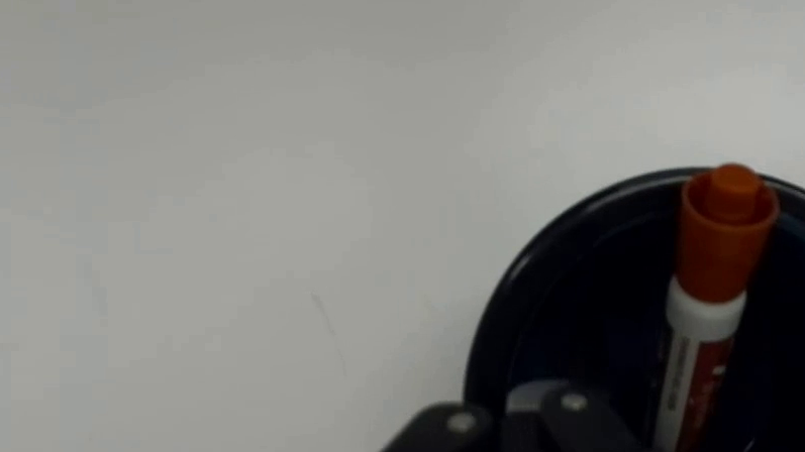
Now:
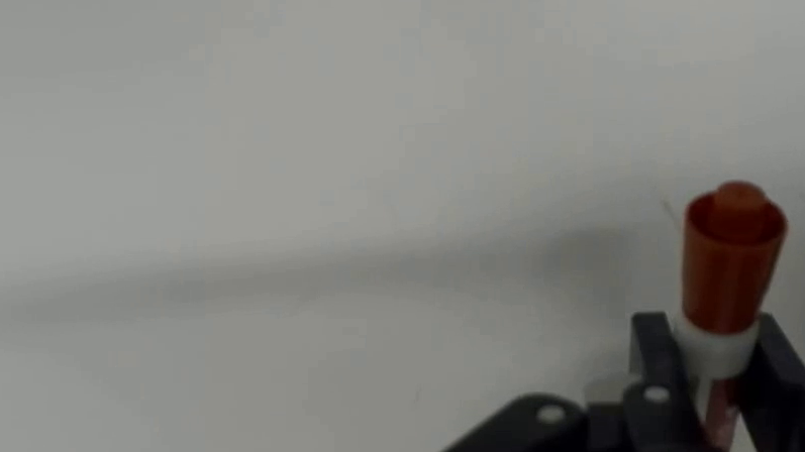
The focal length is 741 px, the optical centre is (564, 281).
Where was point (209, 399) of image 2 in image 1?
out of view
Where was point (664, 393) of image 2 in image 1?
on the gripper
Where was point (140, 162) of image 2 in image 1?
out of view
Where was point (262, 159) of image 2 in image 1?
out of view
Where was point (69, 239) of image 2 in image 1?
out of view
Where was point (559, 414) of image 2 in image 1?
on the gripper
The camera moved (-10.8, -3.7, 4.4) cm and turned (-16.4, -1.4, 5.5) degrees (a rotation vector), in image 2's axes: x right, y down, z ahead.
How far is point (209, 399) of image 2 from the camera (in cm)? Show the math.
Same point in image 1: out of view, so can't triangulate
Depth ≈ 20.4 cm
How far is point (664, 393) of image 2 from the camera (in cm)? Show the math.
Same point in image 1: it moves with the camera, so can't triangulate
Depth ≈ 12.7 cm
